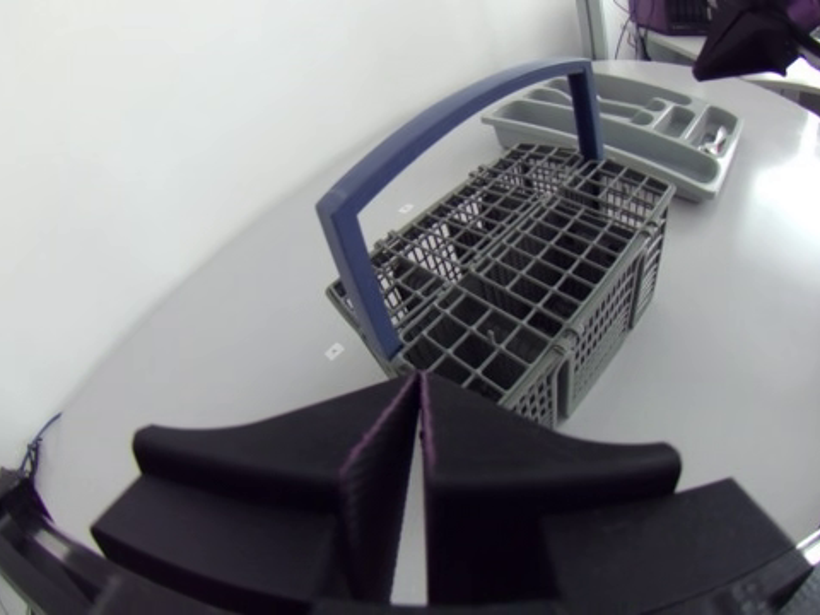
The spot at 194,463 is 243 mm above the table.
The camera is 275 mm above the table.
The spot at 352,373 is 0 mm above the table.
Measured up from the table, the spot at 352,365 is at 0 mm.
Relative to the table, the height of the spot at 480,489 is 233 mm.
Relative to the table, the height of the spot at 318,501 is 237 mm.
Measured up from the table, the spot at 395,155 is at 212 mm.
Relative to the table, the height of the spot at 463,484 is 234 mm.
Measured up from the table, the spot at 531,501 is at 230 mm.
